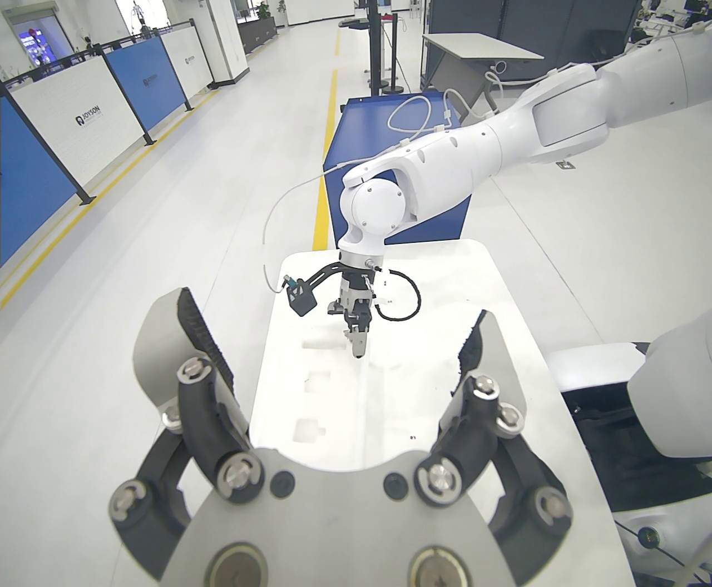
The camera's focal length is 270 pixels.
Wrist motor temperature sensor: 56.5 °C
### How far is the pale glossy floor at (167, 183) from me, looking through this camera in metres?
2.66 m

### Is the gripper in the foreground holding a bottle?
No, it isn't.

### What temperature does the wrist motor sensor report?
56.5 °C

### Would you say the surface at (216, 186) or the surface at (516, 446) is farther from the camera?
the surface at (216, 186)

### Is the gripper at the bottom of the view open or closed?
It is open.

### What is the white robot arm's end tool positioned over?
The arm's end tool is over the white table.

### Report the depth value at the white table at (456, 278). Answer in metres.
0.70 m

